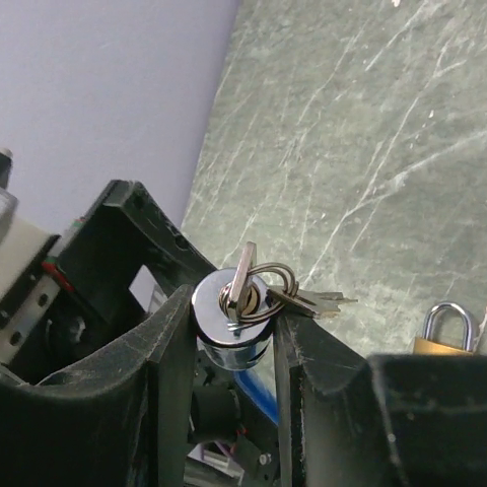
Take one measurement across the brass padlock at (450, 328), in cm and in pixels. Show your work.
Physical span ≈ 3.8 cm
Endpoints: (423, 328), (475, 328)
Span in the image = 475 − 423 = 52 px
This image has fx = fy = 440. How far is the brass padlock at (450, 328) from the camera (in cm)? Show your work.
Depth = focal length × physical span ÷ span in the image = 440 × 3.8 ÷ 52 = 32.2 cm
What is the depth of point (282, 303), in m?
0.12
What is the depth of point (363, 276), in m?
0.41
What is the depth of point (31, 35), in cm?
56.4
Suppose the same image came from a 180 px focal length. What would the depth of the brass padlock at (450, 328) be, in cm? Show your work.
Depth = focal length × physical span ÷ span in the image = 180 × 3.8 ÷ 52 = 13.2 cm
